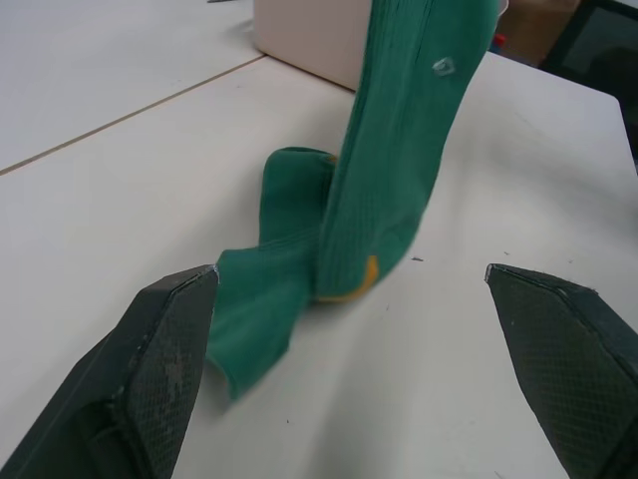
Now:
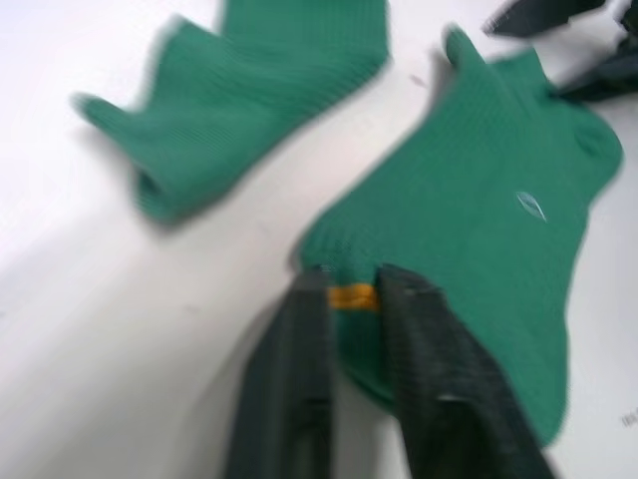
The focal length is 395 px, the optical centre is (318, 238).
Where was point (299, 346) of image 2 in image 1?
on the gripper
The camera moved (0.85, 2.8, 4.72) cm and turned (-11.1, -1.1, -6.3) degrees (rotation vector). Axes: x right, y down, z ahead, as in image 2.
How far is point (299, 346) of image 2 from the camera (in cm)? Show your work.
Match in image 1: it moves with the camera, so can't triangulate
Depth by eye ≈ 6.8 cm
